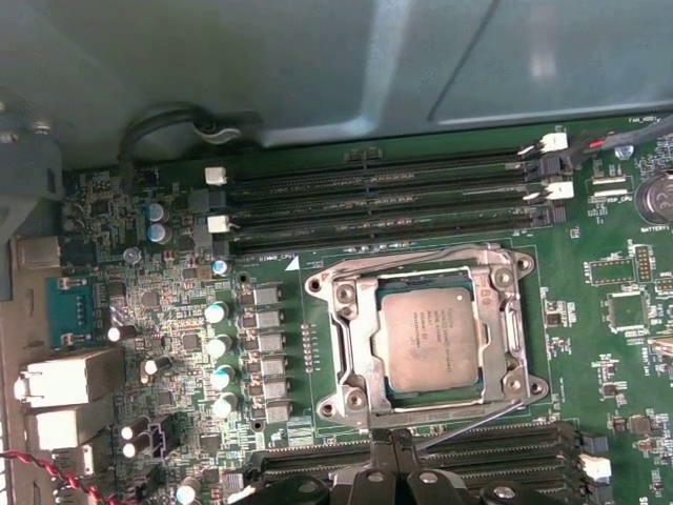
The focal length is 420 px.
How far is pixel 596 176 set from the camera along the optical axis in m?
0.19

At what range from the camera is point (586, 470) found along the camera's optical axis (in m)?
0.17

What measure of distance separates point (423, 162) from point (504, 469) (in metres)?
0.14

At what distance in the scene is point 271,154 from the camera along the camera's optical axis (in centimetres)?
19.0

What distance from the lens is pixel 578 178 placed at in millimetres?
189

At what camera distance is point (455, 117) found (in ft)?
0.58

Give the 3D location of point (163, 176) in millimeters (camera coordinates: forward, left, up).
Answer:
(190, 79, 37)

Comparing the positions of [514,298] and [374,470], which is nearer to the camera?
[374,470]

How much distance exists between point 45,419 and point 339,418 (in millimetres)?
116

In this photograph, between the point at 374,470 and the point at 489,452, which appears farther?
the point at 489,452

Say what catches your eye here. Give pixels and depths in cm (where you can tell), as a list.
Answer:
- thin wire lever (473, 424)
- green motherboard (620, 348): 18.6 cm
- cpu cover (358, 348): 18.0 cm

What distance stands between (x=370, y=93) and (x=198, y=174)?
0.09 metres

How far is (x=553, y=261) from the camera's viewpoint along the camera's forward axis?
18.7 cm

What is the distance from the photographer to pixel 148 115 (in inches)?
5.90

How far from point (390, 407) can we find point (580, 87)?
0.487ft

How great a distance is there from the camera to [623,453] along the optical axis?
185 mm

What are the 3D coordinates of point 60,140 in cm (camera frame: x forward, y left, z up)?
(15.5, 10.4, 4.4)

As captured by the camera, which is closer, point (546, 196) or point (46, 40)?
point (46, 40)
